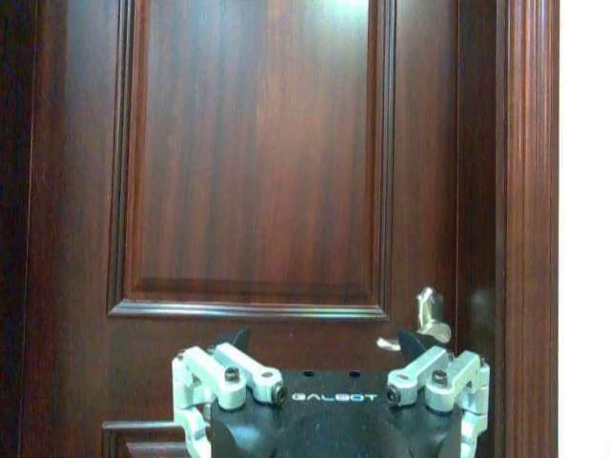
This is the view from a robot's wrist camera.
Prompt: Estimate the distance between the camera and the point at (172, 256). No need to be exact. Tell me briefly.
Response: Maybe 0.47 m.

Prompt: I need to know if the point at (313, 198) is closer than 0.2 m to the camera.
Response: No

Prompt: Estimate the distance between the camera and the point at (119, 185). No need to be exact. Answer in a sentence.
Response: The point at (119, 185) sits about 0.46 m away.

Prompt: Please verify whether the lens is less than 1 m from the point at (431, 226).
Response: Yes

Prompt: Would you say the point at (321, 75) lies more than 0.72 m from where the camera is?
Response: No

Prompt: How much distance separates the camera from the point at (255, 303)? No need to be exact. Tell me briefly.
Response: Around 0.47 m.

